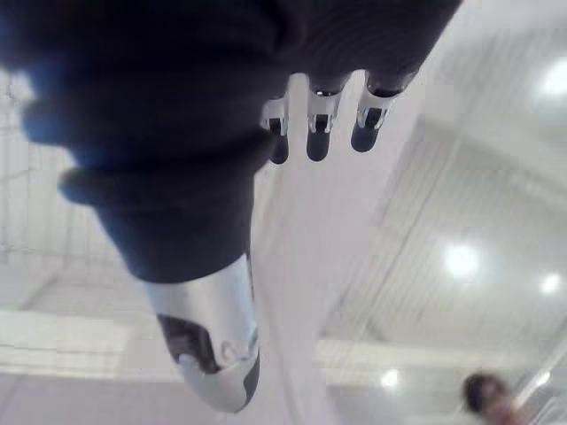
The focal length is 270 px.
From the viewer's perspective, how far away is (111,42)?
41 mm

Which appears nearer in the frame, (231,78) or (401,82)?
(231,78)

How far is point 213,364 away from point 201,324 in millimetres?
20

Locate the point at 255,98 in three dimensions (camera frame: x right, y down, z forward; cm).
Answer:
(-0.4, -2.5, 5.4)

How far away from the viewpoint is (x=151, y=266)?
0.226ft

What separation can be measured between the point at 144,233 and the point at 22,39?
1.51 inches

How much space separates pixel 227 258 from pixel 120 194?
0.096 ft

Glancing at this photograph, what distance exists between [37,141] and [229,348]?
73 mm

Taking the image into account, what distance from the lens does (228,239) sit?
67mm

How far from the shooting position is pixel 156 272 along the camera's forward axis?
0.234 ft

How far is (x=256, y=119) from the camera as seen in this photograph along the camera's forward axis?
0.059 meters

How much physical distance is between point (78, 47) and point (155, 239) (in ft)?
0.125

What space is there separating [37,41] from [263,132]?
0.042m

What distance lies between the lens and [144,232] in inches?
2.40

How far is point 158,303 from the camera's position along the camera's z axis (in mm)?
78

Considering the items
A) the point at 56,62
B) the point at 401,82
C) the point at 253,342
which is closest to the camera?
the point at 56,62

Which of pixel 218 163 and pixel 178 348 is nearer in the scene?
pixel 218 163

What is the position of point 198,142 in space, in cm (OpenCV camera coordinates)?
(-1.5, -1.6, 5.2)

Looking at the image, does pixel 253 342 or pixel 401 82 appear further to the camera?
pixel 253 342

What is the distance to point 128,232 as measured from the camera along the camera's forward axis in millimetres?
61

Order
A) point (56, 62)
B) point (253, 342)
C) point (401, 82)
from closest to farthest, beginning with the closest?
point (56, 62) < point (401, 82) < point (253, 342)

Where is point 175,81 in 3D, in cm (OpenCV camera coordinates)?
(-1.7, -2.4, 4.5)

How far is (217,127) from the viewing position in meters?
0.052
